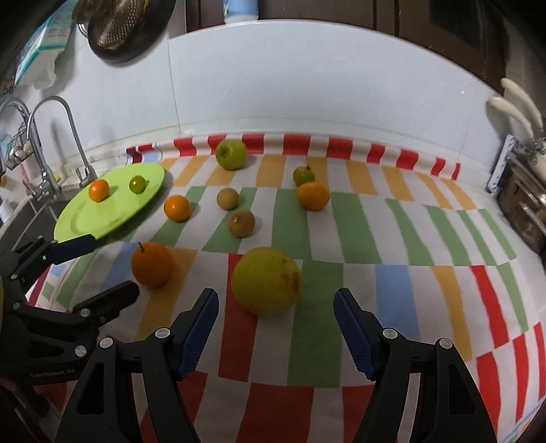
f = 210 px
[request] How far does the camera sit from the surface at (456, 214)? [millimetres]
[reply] 237 mm
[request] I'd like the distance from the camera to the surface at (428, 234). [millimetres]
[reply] 209 mm
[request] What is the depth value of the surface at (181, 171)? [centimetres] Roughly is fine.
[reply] 32 cm
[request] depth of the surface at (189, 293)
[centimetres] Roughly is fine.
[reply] 16 cm
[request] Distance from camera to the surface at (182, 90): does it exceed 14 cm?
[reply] yes
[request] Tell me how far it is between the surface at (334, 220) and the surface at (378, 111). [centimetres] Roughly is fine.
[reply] 23 cm
